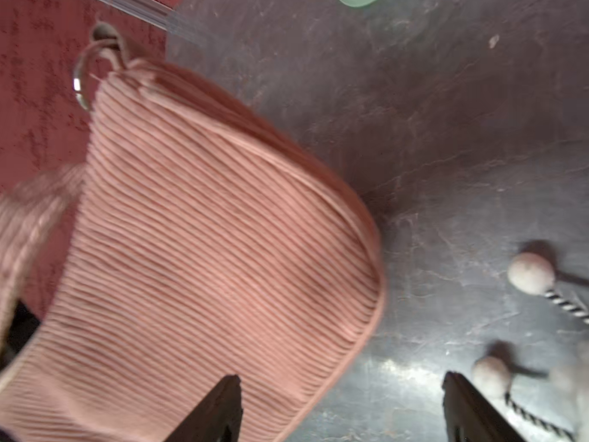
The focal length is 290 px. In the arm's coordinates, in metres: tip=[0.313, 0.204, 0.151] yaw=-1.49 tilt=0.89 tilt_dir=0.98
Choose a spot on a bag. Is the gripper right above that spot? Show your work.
Bag: pixel (224, 272)
Where the gripper would land: (481, 316)
Offset right in the picture ~ -0.066 m
Offset up in the picture ~ 0.032 m
Picture right, in the arm's axes = (cos(yaw), sin(yaw)) = (cos(-1.49), sin(-1.49)) = (0.081, -0.997)
Picture up, in the arm's axes = (-sin(yaw), cos(yaw)) = (0.997, 0.081)
Move = offset right * picture right + offset up * picture up = -0.066 * (0.081, -0.997) + 0.032 * (0.997, 0.081) = (0.027, 0.068) m
Target = tip + move = (0.313, 0.204) + (0.027, 0.068) = (0.340, 0.272) m
Distance to move = sqrt(0.027**2 + 0.068**2) = 0.073 m
Lined up (within 0.02 m)? 0.073 >= 0.02, so no
